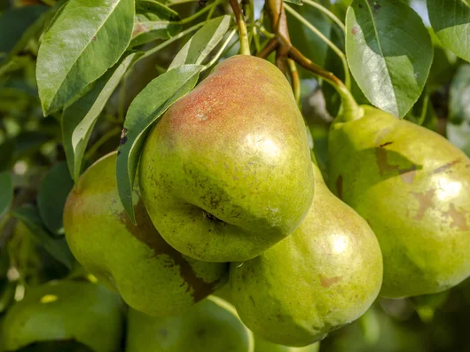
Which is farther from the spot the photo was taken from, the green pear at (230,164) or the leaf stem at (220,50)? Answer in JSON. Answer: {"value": "leaf stem"}
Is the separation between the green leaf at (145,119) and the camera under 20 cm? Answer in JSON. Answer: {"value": false}
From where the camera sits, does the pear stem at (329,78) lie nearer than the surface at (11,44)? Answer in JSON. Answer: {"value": true}
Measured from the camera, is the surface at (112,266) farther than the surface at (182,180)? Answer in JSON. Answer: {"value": true}
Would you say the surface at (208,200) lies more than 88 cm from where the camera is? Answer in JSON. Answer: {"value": false}
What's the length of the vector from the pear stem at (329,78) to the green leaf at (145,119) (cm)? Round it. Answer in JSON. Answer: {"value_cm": 13}
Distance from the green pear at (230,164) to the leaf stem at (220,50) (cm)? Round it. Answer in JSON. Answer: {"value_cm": 9}
